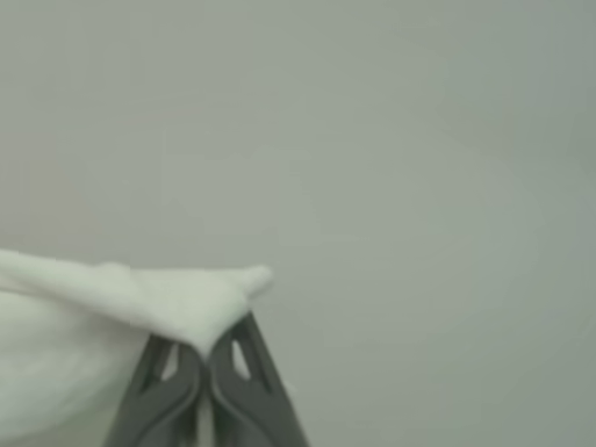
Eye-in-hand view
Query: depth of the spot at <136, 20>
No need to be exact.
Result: The camera is 13 inches from the spot at <136, 20>.
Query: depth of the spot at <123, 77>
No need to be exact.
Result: The camera is 13 inches from the spot at <123, 77>.
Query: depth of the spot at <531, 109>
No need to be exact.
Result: The camera is 16 inches from the spot at <531, 109>.
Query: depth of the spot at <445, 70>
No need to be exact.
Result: The camera is 15 inches from the spot at <445, 70>.
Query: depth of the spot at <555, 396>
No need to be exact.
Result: The camera is 19 inches from the spot at <555, 396>.
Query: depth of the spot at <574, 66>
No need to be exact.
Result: The camera is 15 inches from the spot at <574, 66>.
